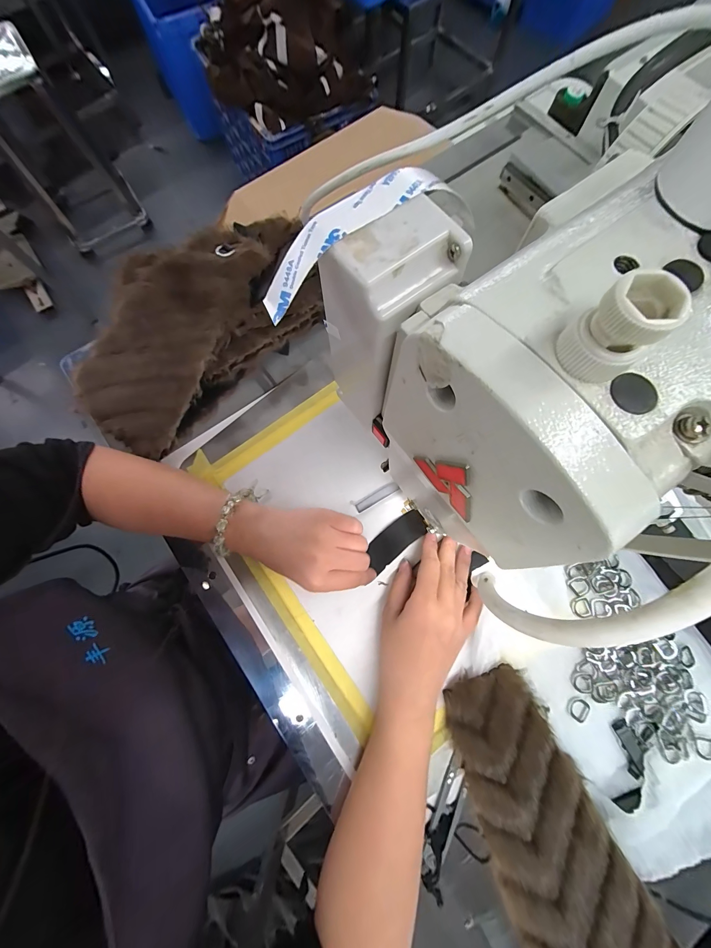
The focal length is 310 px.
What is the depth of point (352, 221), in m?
0.117
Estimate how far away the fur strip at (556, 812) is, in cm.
26.4
